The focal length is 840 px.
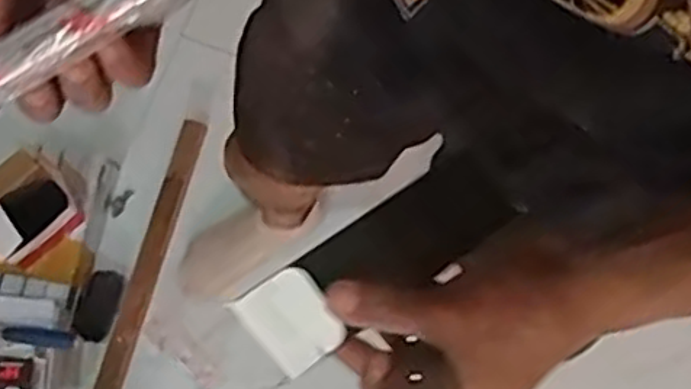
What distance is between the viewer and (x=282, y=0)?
63.6 centimetres

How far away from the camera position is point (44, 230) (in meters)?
1.178

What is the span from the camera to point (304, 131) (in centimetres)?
70.0

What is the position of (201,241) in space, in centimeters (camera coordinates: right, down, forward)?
(-22.8, 7.4, 128.5)

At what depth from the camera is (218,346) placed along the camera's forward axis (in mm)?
1265

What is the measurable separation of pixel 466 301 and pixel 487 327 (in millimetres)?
17

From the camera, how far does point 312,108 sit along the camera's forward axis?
67.8 centimetres

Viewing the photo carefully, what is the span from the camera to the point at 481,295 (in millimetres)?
423

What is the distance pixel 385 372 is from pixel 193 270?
86.3cm

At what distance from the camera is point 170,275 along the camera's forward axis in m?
1.264

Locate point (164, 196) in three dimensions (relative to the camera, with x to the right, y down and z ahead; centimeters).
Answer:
(-28.8, 0.4, 130.4)

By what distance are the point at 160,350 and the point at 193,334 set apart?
5.9 centimetres

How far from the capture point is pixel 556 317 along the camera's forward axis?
0.404m

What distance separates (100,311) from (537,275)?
3.226ft

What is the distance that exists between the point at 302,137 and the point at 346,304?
296 mm

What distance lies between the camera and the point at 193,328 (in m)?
1.260

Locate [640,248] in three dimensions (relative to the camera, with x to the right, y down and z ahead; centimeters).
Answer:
(13.6, 2.6, 40.4)
